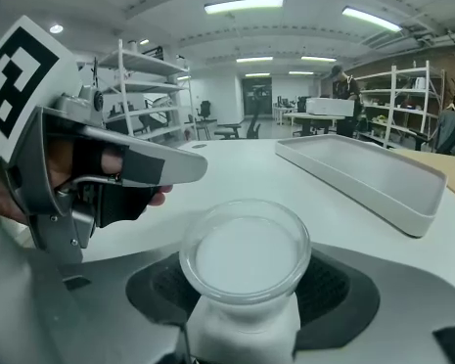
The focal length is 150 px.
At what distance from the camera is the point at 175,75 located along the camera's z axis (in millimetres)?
2977

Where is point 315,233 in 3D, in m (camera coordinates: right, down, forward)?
(0.102, 0.063, 0.153)

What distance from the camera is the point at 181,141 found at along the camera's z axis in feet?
12.21

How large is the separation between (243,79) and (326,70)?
3.58 metres

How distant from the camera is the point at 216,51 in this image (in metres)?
3.81

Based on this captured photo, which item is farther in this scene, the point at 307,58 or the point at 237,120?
the point at 237,120

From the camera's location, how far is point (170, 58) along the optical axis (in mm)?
2905

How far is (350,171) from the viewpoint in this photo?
0.27 m

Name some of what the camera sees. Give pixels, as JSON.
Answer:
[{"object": "cup", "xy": [244, 256]}]

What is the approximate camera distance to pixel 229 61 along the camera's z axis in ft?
14.43

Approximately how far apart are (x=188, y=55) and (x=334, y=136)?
554.8 cm

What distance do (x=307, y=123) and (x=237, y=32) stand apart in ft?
10.01

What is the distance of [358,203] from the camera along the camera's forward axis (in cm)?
17.0

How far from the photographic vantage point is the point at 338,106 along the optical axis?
5.282 feet

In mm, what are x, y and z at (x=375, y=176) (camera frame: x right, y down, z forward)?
(311, -5, 219)

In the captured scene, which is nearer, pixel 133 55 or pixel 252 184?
pixel 252 184

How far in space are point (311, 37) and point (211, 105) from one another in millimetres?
4663

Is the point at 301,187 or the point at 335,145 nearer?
the point at 301,187
